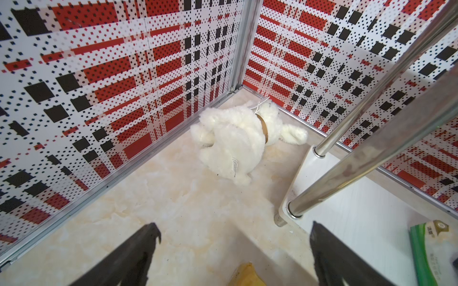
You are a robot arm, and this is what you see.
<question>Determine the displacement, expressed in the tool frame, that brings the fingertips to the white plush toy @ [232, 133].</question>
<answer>Right 0.4 centimeters; down 3.2 centimeters; forward 20.4 centimeters</answer>
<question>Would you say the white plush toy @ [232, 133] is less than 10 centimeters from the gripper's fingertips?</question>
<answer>No</answer>
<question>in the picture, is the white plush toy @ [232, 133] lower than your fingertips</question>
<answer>No</answer>
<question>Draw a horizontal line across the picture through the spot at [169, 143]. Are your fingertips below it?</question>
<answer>Yes</answer>
